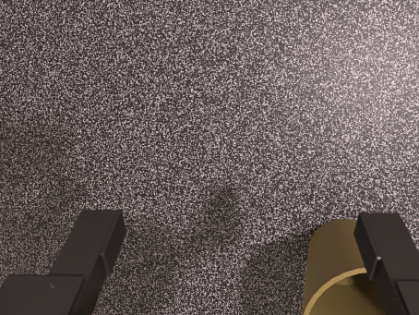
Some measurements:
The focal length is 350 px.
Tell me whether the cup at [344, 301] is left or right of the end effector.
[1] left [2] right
2
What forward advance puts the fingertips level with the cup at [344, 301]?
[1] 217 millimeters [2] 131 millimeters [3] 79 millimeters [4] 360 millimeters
3
